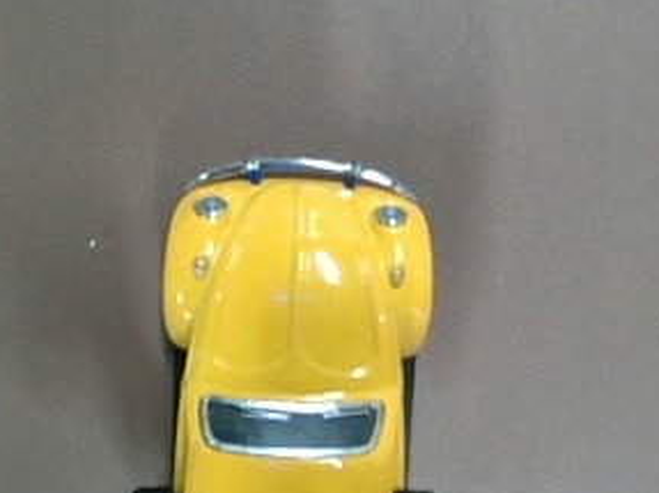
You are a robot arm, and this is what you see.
depth from camera for the spot at (122, 163)
(in centimeters) Just the number.
16.8

Need depth of the spot at (435, 92) from the camera. (in centimeters) Just the number.
16.7

Distance between the spot at (239, 124) and the spot at (650, 324) please
(in centimeters) Just the number.
9.0

distance camera the spot at (313, 363)
(in centimeters) Just the number.
14.1

From the camera, how far is the spot at (650, 324)? (in centimeters) Just the number.
17.7

Does the gap between the lens and the spot at (239, 124) exceed 13 cm?
Yes.

